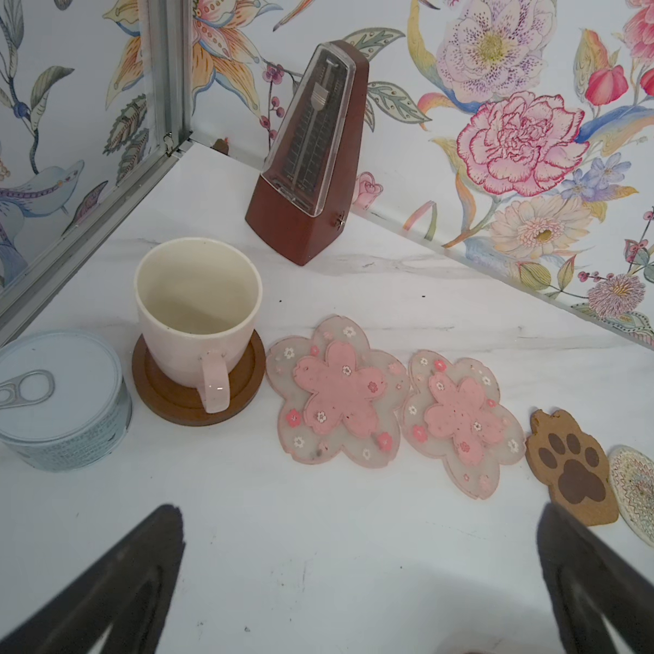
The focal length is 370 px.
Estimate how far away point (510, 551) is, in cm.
34.6
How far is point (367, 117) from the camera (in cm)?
48.7
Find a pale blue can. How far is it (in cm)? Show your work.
Pixel: (51, 401)
Endpoints: (31, 334), (72, 470)
Span in pixels = √((72 - 31)² + (470 - 334)²) = 142 px
Physical span ≈ 9.0 cm
Depth = focal length · physical span / span in pixels = 370 · 9.0 / 142 = 23.5 cm
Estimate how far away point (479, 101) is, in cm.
45.3
